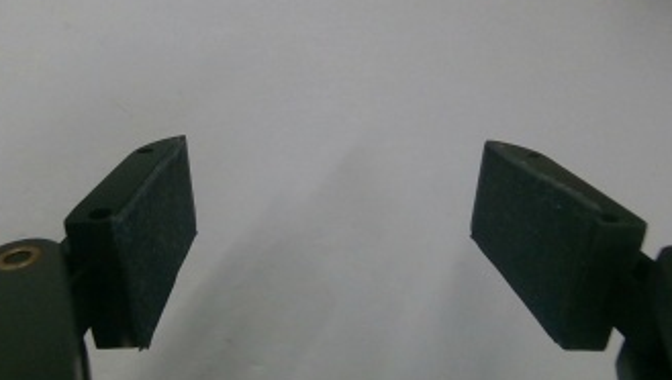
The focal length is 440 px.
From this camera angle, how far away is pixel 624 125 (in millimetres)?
184

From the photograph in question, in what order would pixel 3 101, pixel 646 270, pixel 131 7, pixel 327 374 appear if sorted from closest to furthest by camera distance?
pixel 646 270 < pixel 327 374 < pixel 3 101 < pixel 131 7

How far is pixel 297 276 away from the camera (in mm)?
135

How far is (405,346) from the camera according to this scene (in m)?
0.13

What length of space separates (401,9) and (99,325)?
175 millimetres

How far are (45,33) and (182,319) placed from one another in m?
0.12

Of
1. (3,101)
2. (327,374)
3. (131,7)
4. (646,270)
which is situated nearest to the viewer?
(646,270)

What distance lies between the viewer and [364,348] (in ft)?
0.42

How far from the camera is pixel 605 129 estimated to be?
181 mm

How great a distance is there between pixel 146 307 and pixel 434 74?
144 mm

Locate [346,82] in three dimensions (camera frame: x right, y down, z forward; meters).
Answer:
(0.004, -0.042, 0.173)

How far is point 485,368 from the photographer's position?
13.2 cm

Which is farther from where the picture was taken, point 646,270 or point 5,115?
point 5,115

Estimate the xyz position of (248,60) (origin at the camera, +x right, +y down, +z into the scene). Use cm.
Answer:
(-3.5, -5.1, 17.1)

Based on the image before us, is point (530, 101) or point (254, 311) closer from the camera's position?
point (254, 311)

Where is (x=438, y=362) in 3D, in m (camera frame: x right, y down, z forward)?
(0.029, 0.050, 0.130)

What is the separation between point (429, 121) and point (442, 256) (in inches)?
2.09

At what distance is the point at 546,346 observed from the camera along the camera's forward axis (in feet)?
0.45

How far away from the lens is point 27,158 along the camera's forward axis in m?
0.14

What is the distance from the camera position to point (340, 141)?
0.524ft

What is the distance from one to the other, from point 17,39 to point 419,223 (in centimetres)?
16.4

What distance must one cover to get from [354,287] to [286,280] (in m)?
0.02

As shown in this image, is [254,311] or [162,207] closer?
[162,207]
